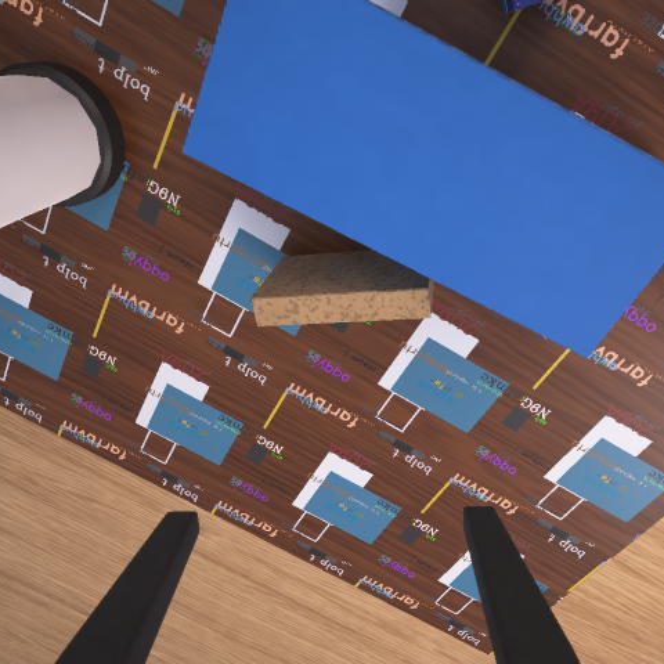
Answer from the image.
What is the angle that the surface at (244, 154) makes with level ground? 0°
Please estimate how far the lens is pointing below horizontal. 60°
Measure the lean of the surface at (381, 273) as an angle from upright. 0°
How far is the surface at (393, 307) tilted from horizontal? 0°
